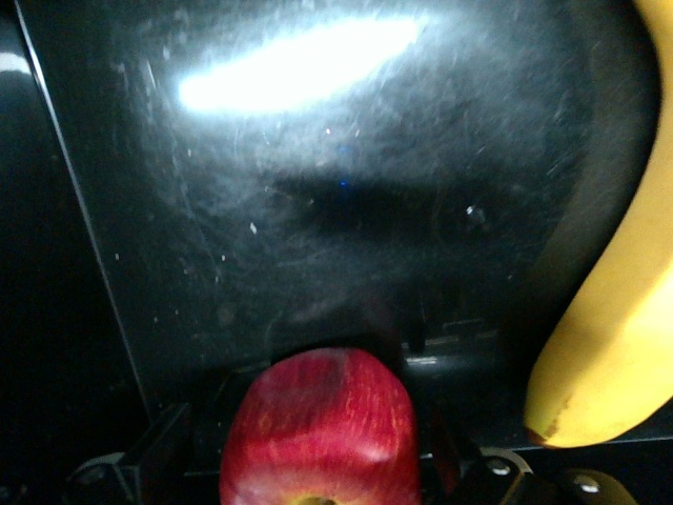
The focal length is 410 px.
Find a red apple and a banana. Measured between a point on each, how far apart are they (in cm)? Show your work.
Red apple: pixel (315, 422), depth ≈ 11.8 cm
Banana: pixel (620, 346), depth ≈ 13.1 cm
Difference in the image plane ≈ 10.0 cm
Depth difference = 13.1 − 11.8 = 1.3 cm
Total distance = √(difference in the image plane² + depth difference²) = √(10.0² + 1.3²) = 10.1 cm
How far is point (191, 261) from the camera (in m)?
0.163
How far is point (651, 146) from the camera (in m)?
0.143
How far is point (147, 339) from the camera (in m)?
0.175
